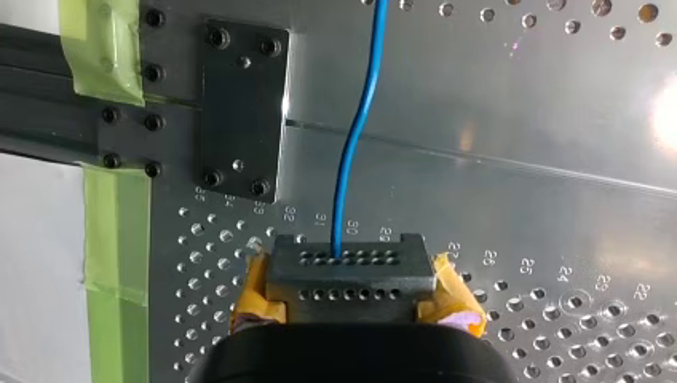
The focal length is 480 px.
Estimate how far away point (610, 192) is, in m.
0.247
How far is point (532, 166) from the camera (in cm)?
25.2
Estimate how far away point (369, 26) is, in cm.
25.0
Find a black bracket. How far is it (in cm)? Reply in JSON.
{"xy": [245, 50], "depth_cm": 26.6}
